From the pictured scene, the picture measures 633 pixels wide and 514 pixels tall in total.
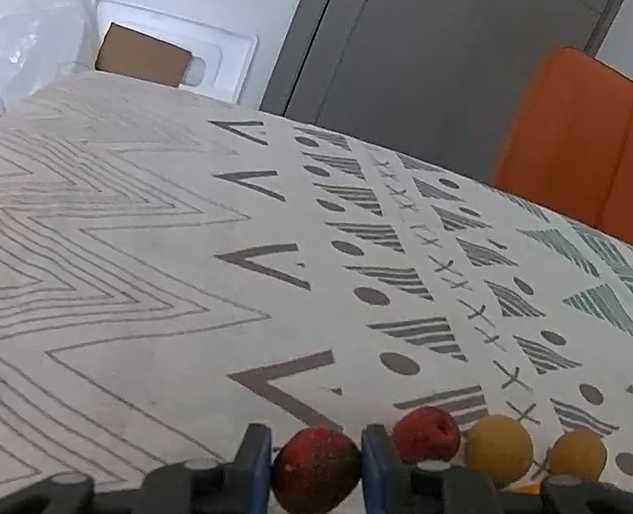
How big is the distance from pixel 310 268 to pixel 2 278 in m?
0.143

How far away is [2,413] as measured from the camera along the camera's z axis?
0.161m

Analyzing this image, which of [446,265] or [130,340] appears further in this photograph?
[446,265]

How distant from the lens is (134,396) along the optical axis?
0.614ft

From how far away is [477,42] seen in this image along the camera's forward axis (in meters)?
1.630

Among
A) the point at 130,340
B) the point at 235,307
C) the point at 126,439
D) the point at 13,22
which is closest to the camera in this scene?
the point at 126,439

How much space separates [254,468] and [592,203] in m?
0.833

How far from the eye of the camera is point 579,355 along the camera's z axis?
1.071 ft

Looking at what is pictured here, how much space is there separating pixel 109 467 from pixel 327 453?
2.86 inches

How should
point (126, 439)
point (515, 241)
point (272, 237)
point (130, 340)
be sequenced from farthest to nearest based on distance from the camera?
point (515, 241) → point (272, 237) → point (130, 340) → point (126, 439)

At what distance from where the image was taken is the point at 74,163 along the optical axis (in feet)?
0.989

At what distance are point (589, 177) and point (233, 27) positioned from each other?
3.595ft

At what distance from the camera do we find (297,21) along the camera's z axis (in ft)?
5.104

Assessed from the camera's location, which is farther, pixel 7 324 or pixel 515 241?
pixel 515 241

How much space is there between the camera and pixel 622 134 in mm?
811

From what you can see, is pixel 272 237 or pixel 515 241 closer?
pixel 272 237

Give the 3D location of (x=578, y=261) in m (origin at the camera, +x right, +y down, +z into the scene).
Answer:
(0.208, 0.001, 0.449)

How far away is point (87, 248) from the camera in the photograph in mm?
244

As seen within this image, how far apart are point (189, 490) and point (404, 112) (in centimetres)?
171.9

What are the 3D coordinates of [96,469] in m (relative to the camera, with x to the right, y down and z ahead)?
(-0.064, 0.061, 0.159)

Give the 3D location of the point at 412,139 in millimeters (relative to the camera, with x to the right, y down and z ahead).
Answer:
(287, -354, 1767)

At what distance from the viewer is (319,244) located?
319mm

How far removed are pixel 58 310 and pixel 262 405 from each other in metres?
0.082
